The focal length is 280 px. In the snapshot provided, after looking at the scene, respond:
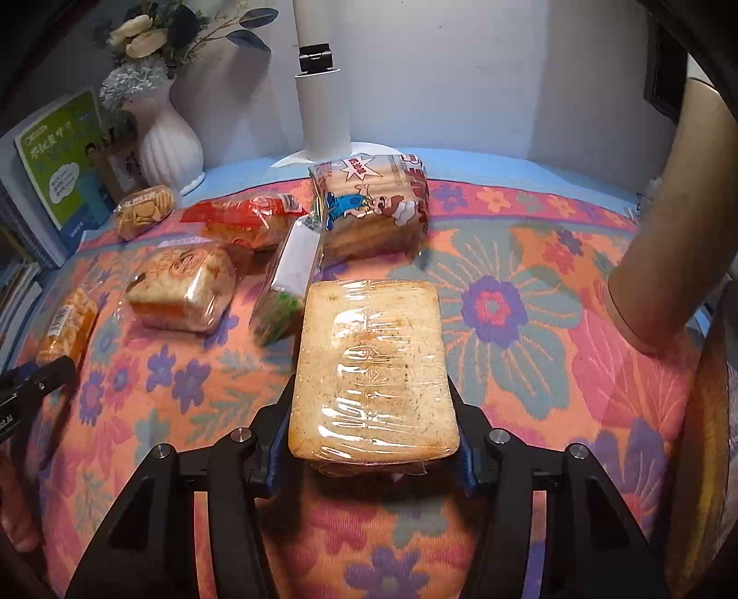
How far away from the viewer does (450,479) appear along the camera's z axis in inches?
3.90

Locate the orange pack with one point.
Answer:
(67,323)

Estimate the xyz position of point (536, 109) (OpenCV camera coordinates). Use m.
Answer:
(0.214, -0.250, 0.243)

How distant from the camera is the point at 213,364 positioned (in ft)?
0.459

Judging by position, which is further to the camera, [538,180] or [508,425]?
[538,180]

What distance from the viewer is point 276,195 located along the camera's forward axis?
165 millimetres

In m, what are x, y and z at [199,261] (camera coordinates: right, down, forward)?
(-0.098, -0.028, 0.145)

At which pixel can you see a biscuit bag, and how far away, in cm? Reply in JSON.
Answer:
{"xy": [145, 210], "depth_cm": 22.3}

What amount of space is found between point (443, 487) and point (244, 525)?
83 mm

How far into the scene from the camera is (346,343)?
0.100 metres

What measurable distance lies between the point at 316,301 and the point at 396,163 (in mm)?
126

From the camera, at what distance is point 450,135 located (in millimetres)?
300

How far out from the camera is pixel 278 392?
0.423 feet

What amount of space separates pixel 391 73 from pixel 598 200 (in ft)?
0.954

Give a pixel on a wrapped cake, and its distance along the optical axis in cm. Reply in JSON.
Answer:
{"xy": [185, 290], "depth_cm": 13.3}

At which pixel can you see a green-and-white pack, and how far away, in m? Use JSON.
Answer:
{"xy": [288, 281], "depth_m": 0.115}

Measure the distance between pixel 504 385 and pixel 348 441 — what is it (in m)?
0.083

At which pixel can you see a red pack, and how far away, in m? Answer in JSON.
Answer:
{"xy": [245, 221], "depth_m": 0.139}

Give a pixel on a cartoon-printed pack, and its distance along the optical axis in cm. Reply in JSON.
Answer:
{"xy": [374, 208], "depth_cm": 15.5}

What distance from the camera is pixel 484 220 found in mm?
190

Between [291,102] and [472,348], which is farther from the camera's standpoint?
[291,102]

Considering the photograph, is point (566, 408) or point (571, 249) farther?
point (571, 249)

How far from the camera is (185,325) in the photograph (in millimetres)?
142
